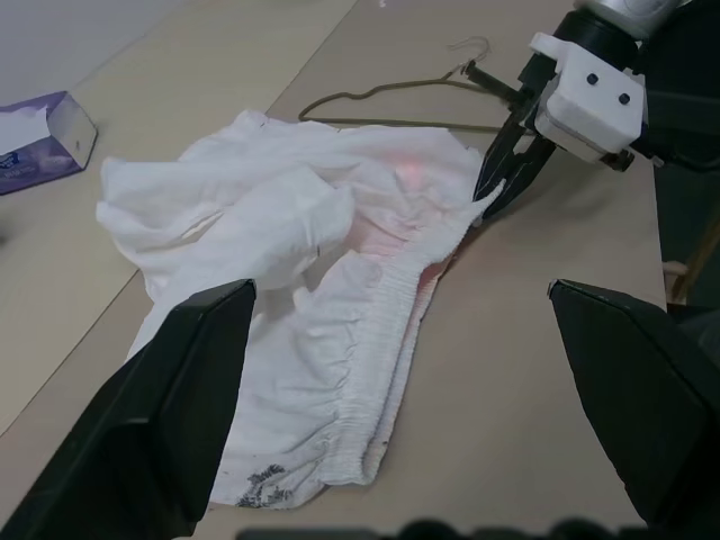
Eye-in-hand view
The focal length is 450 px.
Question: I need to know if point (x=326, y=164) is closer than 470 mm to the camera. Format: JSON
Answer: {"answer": true}

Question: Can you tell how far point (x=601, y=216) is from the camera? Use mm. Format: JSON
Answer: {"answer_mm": 295}

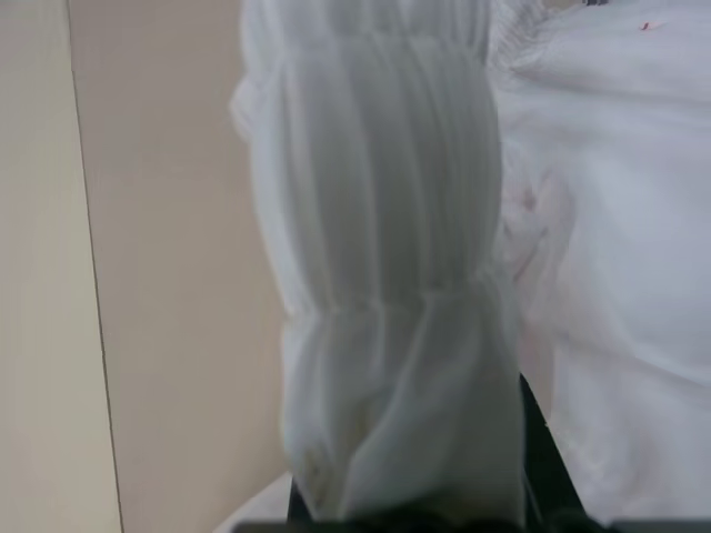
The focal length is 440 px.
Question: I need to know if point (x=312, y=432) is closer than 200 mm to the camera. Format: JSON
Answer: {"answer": true}

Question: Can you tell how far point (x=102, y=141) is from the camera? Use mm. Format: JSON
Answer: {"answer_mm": 325}

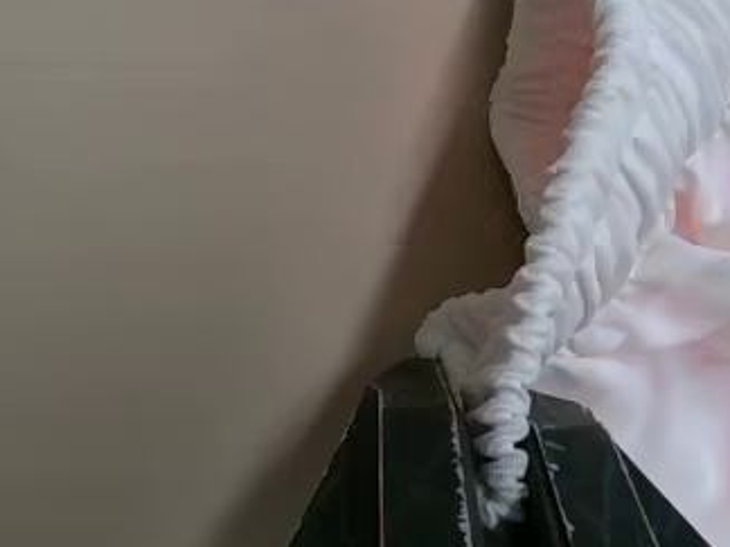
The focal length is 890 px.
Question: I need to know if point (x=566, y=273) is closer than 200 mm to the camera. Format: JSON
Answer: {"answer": true}

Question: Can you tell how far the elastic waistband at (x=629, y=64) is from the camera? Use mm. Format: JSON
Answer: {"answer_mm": 88}

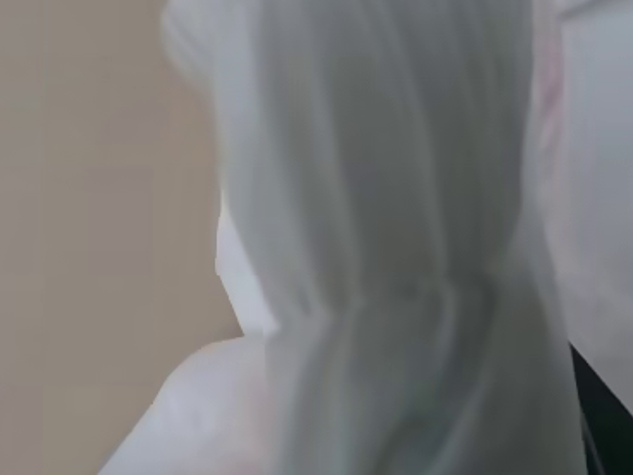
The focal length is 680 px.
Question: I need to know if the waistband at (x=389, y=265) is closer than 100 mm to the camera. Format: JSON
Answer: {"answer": true}

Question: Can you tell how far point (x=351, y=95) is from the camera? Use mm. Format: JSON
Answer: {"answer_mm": 68}

